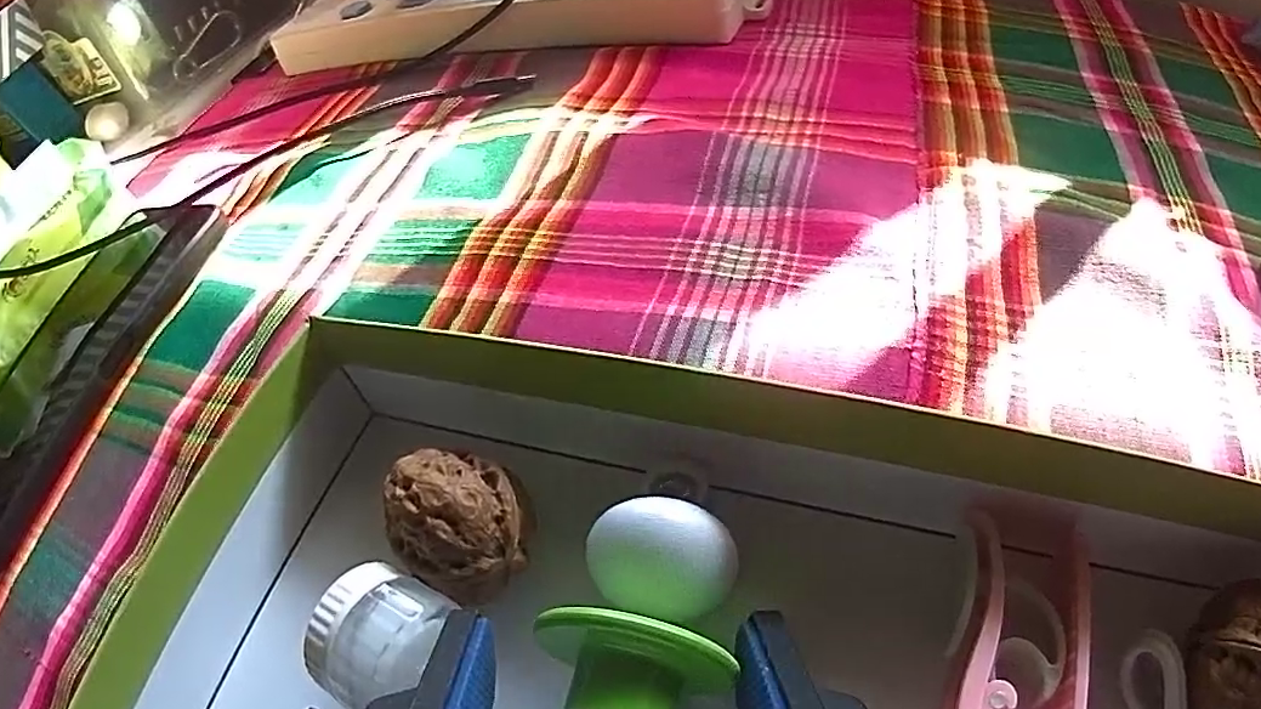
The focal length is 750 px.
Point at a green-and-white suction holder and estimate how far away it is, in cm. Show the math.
Pixel: (657, 552)
Endpoints: (534, 631), (723, 690)
Apparent span = sqrt((723 - 534)**2 + (690 - 631)**2) = 198 px
True span ~ 3.0 cm
Depth = focal length * true span / apparent span = 750 * 3.0 / 198 = 11.4 cm
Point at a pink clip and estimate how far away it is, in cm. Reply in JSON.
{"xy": [1021, 640], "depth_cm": 10.1}
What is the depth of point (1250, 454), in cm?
12.3
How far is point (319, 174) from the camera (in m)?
0.27
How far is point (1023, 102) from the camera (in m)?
0.21
